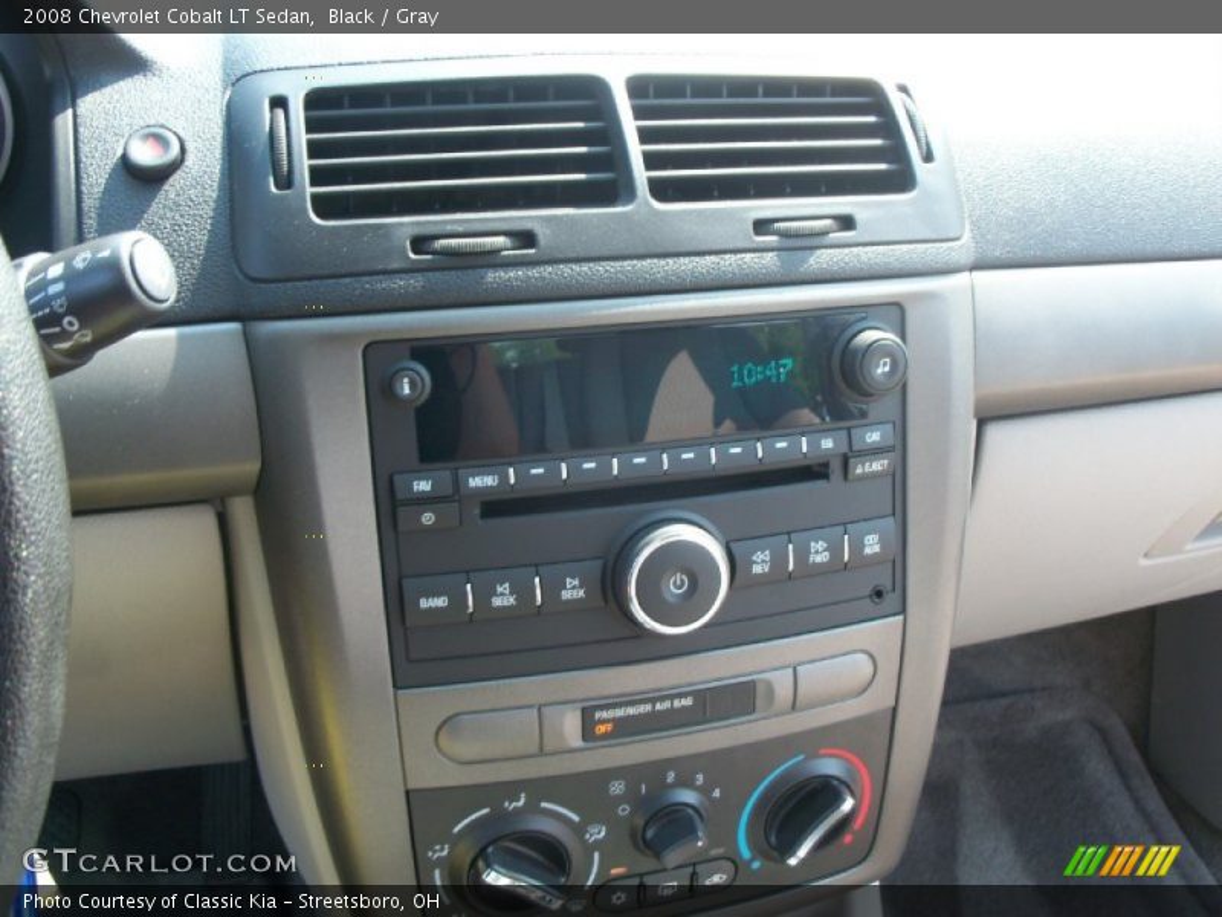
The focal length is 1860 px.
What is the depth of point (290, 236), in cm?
63.1
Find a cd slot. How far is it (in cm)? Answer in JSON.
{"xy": [657, 492], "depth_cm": 67.2}
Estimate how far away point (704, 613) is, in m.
0.669
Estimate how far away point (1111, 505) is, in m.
0.799
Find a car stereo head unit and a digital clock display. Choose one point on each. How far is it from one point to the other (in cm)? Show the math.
Car stereo head unit: pixel (636, 489), depth ≈ 67.0 cm
Digital clock display: pixel (628, 387), depth ≈ 65.9 cm
Difference across the image ≈ 3.7 cm
Depth difference = 67.0 - 65.9 = 1.1 cm
Total distance = √(difference across the image² + depth difference²) = √(3.7² + 1.1²) = 3.9 cm
